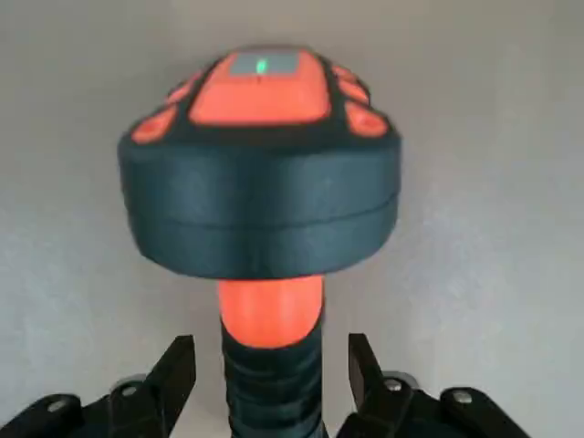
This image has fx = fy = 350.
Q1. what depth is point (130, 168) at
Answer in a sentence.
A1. The camera sees point (130, 168) at a depth of 3.1 inches.

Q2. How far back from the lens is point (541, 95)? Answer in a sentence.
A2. The depth at point (541, 95) is 5.8 inches.

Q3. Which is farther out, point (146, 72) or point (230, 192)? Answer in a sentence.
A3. Looking at point (146, 72) and point (230, 192), the one further back is point (146, 72).

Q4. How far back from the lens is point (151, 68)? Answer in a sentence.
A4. The depth of point (151, 68) is 5.7 inches.

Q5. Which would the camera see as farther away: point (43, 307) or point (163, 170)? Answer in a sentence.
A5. From the camera's viewpoint, the farther of point (43, 307) and point (163, 170) is point (43, 307).

